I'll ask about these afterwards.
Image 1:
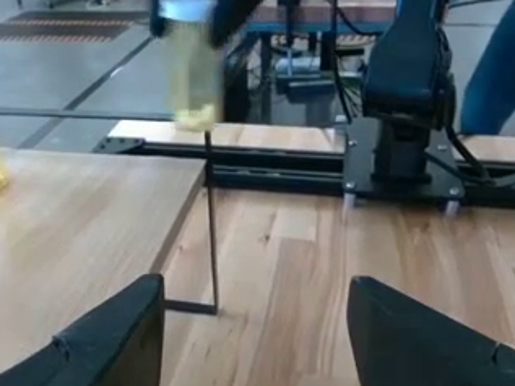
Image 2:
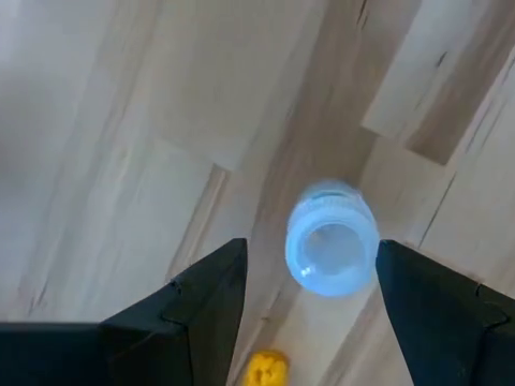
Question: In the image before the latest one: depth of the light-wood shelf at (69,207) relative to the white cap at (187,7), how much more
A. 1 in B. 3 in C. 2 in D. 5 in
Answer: D

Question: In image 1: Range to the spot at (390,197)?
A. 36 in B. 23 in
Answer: B

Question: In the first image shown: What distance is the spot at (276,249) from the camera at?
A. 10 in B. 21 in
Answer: B

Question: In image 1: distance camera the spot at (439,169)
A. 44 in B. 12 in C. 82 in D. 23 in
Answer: D

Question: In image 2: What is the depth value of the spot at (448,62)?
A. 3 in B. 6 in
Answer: B

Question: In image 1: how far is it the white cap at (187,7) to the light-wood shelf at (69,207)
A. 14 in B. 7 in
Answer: B

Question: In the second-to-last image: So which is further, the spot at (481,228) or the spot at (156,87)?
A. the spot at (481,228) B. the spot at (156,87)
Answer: B

